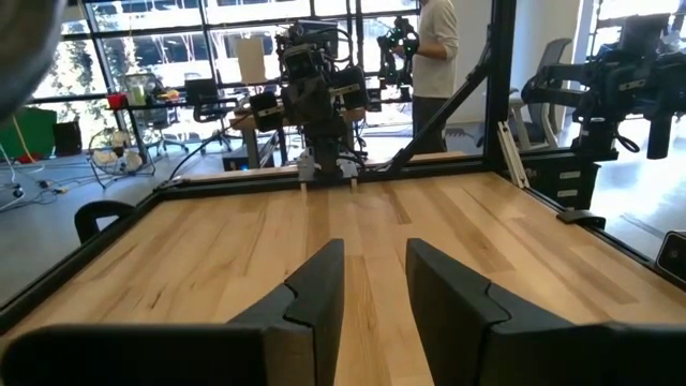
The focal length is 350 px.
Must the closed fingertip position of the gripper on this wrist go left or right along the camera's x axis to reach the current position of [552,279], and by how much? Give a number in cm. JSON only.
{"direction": "right", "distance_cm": 22.5}

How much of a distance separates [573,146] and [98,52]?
15.514 ft

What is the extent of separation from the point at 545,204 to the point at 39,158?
5125 mm

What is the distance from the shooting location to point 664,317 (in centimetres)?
32.2

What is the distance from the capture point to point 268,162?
8.593 feet

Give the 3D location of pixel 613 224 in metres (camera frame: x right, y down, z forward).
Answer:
(1.685, 0.176, 2.158)

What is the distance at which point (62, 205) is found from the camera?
336.8 cm

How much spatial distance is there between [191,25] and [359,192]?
4073mm

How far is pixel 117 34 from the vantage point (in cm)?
380.7

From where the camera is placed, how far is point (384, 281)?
1.346 feet

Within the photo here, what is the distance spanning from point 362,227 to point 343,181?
0.214m

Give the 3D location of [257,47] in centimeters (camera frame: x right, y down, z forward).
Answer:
(-49.8, -84.6, 196.6)

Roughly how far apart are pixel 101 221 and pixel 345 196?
45.3 centimetres

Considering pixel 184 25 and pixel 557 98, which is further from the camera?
pixel 184 25

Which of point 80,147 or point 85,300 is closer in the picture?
point 85,300

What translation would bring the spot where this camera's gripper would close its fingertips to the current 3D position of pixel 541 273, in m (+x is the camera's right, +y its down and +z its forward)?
(0.218, 0.071, 0.291)

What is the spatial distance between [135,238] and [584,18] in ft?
14.426

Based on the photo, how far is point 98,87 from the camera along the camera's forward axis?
3.921 metres

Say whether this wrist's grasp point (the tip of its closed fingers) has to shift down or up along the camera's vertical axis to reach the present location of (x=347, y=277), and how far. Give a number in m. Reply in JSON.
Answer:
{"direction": "down", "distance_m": 0.080}

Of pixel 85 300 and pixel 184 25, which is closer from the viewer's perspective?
pixel 85 300

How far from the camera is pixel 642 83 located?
2.070 feet

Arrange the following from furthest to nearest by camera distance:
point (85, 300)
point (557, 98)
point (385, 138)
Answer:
point (385, 138) → point (557, 98) → point (85, 300)

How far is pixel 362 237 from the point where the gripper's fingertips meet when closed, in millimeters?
412

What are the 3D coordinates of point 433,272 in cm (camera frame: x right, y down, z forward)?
(2.1, 1.8, 8.1)

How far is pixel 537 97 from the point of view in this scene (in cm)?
77.0

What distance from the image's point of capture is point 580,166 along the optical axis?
74.5 centimetres

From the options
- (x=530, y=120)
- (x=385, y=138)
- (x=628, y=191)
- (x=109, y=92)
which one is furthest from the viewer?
(x=109, y=92)
